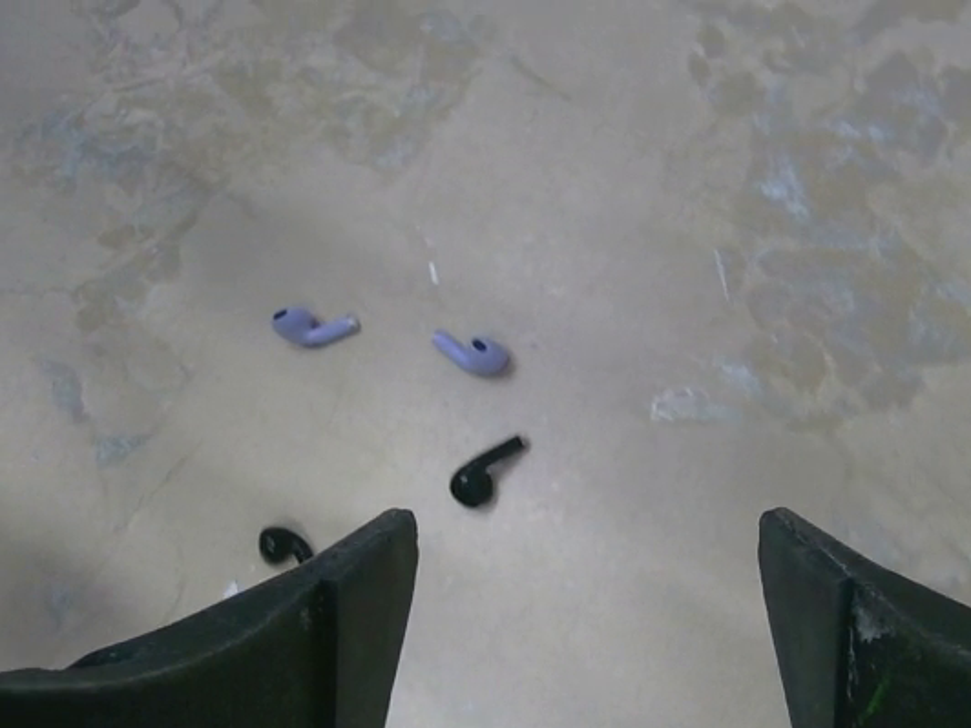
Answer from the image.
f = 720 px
If the robot clears objects from left to right in the image, which does it pick first, the black earbud at (473, 484) or the lavender earbud at (294, 323)?
The lavender earbud.
Is it wrong to say that the lavender earbud at (294, 323) sits left of the black earbud at (473, 484) from the camera's point of view?
No.
